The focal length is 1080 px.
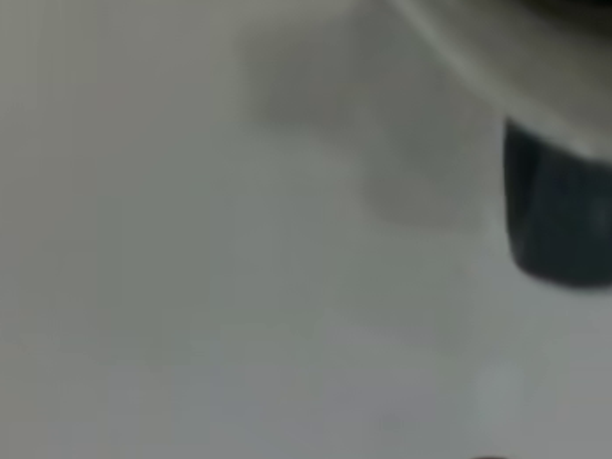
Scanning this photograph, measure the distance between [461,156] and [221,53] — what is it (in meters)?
0.06

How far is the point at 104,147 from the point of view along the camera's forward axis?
25.0cm

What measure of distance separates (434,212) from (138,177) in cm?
6.9

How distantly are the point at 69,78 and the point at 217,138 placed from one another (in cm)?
3.5

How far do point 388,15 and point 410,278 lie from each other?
2.56 inches

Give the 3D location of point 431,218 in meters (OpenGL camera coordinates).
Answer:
(0.028, 0.003, -0.244)

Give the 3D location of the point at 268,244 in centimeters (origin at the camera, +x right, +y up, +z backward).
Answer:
(-0.9, -0.4, -25.7)

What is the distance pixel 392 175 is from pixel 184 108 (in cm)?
4.8

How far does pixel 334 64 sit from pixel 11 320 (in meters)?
0.12

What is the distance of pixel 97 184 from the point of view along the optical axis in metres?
0.26

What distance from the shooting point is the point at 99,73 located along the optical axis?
24.0cm

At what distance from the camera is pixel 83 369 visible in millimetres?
291

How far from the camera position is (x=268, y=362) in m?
0.28

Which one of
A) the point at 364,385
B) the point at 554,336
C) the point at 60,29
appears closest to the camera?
the point at 60,29

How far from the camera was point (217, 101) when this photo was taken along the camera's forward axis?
238mm

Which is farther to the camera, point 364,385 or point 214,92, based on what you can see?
point 364,385

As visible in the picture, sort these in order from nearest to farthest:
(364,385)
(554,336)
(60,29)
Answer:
1. (60,29)
2. (554,336)
3. (364,385)

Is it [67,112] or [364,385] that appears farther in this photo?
[364,385]

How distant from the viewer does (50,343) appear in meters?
0.29

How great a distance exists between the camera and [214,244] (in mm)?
260

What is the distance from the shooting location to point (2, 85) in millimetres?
247

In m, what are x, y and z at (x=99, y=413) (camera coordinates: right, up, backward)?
(-0.057, -0.051, -0.300)

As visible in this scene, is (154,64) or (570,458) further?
(570,458)
